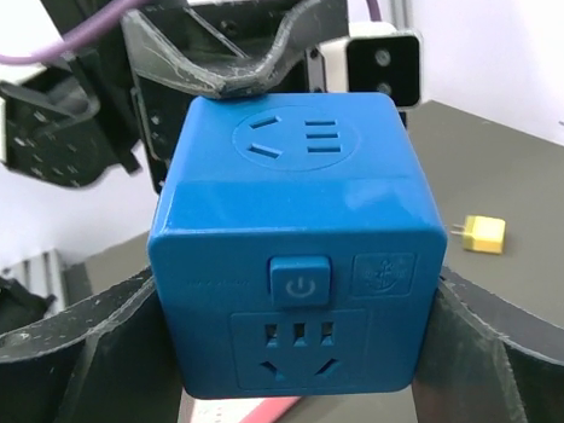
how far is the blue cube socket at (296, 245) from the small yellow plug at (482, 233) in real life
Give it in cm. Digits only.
52.0

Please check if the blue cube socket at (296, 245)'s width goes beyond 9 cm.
no

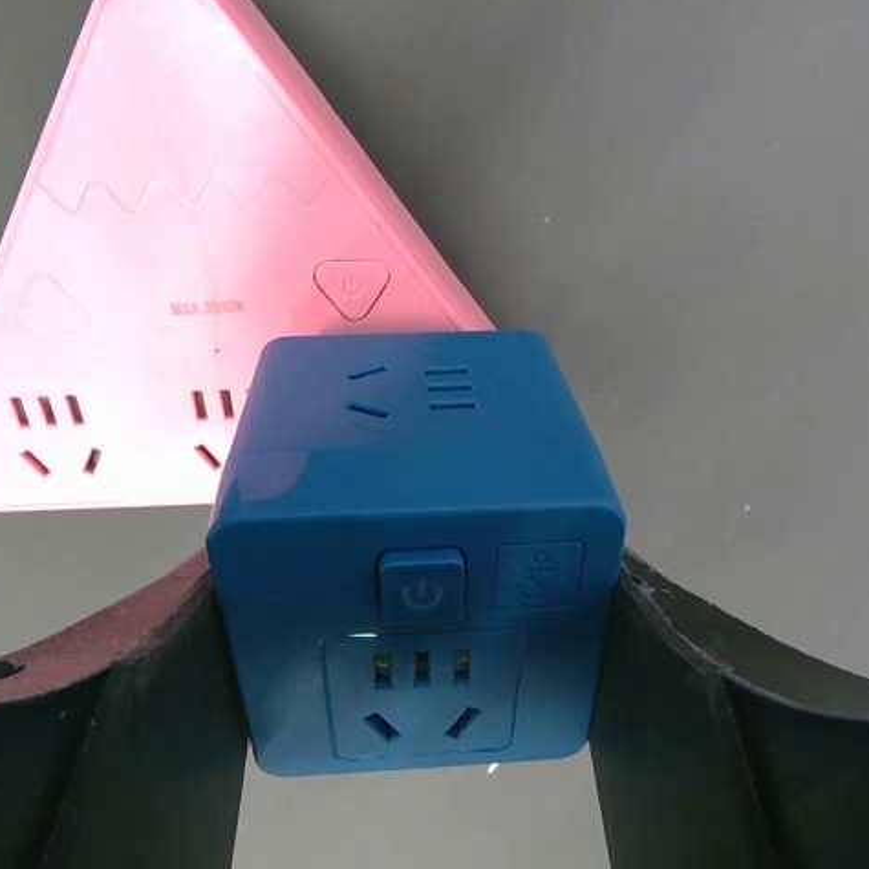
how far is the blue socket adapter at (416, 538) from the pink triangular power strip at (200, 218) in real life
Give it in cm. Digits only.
8.9

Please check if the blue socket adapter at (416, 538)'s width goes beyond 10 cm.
no

